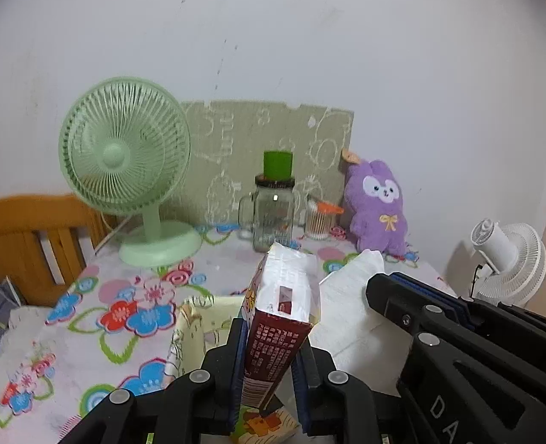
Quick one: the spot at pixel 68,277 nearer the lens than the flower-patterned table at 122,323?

no

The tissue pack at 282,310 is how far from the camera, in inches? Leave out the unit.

3.3

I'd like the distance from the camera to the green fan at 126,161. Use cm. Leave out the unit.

31.6

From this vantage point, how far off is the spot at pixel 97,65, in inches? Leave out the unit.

16.6

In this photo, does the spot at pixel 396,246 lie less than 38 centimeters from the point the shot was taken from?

no

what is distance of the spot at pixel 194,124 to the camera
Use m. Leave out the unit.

0.521

